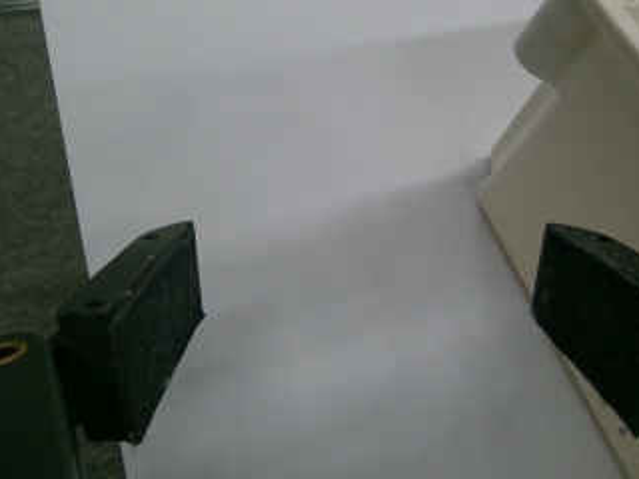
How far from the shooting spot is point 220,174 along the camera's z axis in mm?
153

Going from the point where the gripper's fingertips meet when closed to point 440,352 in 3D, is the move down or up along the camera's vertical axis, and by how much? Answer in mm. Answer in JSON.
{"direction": "down", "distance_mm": 35}

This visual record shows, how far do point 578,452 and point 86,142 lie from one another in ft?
0.630

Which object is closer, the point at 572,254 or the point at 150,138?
the point at 572,254

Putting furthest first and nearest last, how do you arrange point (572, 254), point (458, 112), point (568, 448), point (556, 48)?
1. point (458, 112)
2. point (568, 448)
3. point (556, 48)
4. point (572, 254)

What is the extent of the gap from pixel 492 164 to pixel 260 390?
4.64 inches

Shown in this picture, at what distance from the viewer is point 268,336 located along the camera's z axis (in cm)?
13.5

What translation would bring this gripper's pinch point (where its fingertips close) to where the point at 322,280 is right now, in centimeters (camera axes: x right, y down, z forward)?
(-1.0, 1.2, 3.3)

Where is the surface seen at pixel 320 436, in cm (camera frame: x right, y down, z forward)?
(0.0, 5.8, 12.7)

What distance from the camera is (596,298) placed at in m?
0.077

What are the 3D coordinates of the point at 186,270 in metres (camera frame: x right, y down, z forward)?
(-0.029, 0.007, 0.093)

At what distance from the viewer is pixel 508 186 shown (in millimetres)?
145

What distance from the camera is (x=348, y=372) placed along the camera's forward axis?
135 millimetres

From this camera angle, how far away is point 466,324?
147 mm

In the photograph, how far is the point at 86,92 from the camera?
0.156 meters

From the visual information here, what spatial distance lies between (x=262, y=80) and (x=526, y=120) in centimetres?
9.8

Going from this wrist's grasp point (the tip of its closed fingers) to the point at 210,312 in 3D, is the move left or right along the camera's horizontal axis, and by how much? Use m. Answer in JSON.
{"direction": "left", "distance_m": 0.045}

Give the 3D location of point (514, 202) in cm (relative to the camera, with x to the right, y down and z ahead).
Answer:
(6.5, -1.2, 14.5)

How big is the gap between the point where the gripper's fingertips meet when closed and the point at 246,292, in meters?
0.047

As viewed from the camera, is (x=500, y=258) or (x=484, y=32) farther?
(x=484, y=32)

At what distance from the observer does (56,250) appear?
759 mm

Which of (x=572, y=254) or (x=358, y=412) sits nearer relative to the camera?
(x=572, y=254)

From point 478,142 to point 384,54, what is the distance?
0.181 ft

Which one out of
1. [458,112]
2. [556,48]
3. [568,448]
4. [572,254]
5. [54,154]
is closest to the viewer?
[572,254]

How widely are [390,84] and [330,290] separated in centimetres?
9.3

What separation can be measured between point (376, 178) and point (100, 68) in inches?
4.35

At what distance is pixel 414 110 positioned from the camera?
0.177 metres
